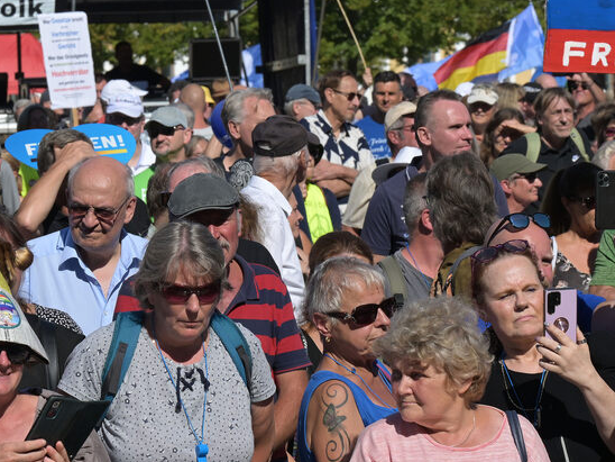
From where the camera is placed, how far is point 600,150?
1479 cm

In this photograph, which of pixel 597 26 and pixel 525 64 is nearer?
pixel 597 26

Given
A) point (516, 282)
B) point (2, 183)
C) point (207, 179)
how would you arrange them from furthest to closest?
point (2, 183) → point (207, 179) → point (516, 282)

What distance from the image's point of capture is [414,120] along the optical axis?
1757cm

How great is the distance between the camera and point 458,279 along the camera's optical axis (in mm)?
9939

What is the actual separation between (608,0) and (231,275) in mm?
7929

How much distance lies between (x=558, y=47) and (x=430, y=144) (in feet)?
9.09

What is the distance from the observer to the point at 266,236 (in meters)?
13.3

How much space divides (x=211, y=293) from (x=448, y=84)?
947 inches

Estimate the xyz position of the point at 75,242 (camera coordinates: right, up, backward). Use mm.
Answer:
(-802, -39, -11604)

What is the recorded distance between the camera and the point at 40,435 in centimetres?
783

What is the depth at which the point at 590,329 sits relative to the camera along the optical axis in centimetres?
1066

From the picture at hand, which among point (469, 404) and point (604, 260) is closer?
point (469, 404)

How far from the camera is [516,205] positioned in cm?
1527

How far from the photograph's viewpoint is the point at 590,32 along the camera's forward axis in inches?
716

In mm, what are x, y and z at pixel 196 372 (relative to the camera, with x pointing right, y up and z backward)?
(-307, -393, -9325)

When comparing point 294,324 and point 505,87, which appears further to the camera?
point 505,87

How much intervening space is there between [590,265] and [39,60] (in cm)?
4636

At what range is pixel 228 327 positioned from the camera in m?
9.53

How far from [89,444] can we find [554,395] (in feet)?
4.53

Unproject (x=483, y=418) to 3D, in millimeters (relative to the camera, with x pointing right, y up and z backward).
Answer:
(440, -469, -8429)

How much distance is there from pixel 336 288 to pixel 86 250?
2.10 m

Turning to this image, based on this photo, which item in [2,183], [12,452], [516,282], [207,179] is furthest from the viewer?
[2,183]
